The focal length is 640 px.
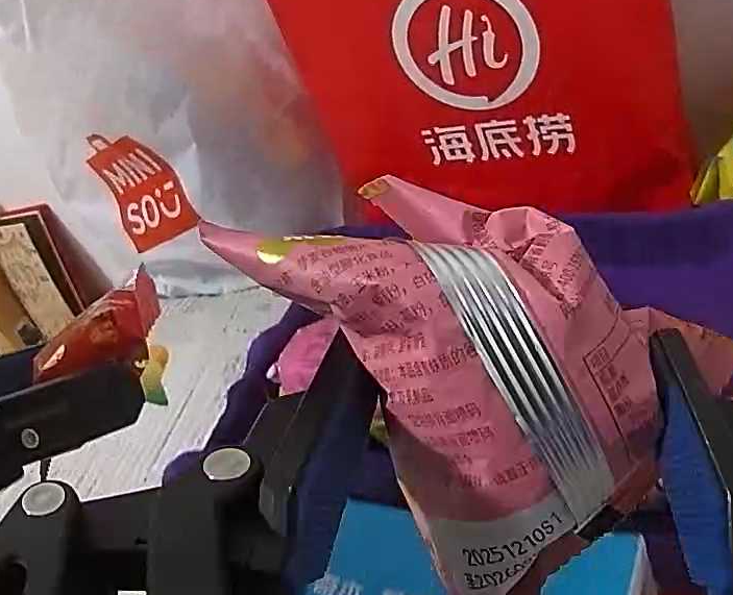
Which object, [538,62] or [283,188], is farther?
[283,188]

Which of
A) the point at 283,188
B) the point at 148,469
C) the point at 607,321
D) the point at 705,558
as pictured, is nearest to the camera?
the point at 705,558

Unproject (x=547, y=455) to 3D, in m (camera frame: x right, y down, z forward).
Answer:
(0.026, 0.024, 0.092)

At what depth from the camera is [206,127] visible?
0.41 meters

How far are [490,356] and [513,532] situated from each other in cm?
3.3

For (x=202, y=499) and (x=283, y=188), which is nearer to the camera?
(x=202, y=499)

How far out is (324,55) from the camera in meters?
0.36

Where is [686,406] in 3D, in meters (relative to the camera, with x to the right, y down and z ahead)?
(0.046, 0.018, 0.086)

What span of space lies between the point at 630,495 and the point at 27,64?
0.43 metres

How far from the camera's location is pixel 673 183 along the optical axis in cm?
34.5

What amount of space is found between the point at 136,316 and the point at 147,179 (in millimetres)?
307

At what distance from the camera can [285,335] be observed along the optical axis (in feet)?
1.31

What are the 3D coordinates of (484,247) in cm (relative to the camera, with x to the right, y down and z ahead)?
(1.9, -0.8, 10.2)

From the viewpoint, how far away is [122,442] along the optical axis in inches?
17.08

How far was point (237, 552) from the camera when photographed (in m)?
0.07

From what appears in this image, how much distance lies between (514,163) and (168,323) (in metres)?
0.32

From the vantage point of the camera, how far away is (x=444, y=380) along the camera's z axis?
9.1 cm

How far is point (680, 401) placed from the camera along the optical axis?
8.8cm

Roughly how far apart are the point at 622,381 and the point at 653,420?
1.2 centimetres

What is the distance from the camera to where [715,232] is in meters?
0.33

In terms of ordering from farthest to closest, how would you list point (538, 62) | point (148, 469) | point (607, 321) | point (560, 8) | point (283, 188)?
point (283, 188), point (148, 469), point (538, 62), point (560, 8), point (607, 321)

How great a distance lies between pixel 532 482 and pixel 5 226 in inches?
36.12

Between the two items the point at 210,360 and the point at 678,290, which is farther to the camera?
the point at 210,360
